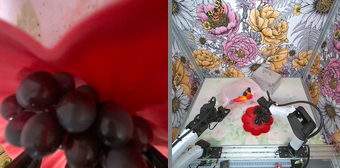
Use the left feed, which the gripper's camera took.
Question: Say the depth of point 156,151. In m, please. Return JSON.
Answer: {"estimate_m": 0.065}

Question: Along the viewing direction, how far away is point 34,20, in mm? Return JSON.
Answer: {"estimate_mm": 80}

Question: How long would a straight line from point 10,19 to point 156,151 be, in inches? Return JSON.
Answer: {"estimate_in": 6.2}

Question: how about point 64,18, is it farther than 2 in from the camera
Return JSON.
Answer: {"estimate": true}

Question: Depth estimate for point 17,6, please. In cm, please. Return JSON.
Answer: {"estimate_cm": 8.1}

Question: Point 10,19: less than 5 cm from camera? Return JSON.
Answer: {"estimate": false}

